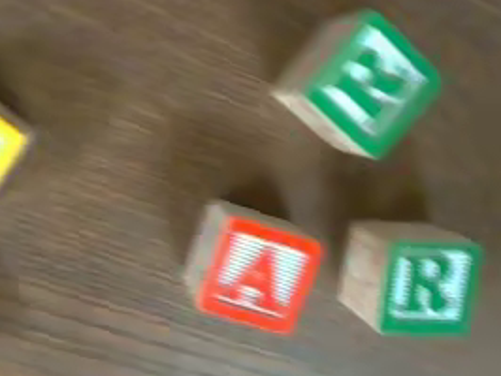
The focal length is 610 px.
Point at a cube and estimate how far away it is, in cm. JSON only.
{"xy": [255, 271], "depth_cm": 18.1}
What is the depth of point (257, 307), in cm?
18.4
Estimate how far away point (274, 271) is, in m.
0.182
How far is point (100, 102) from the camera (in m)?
0.194
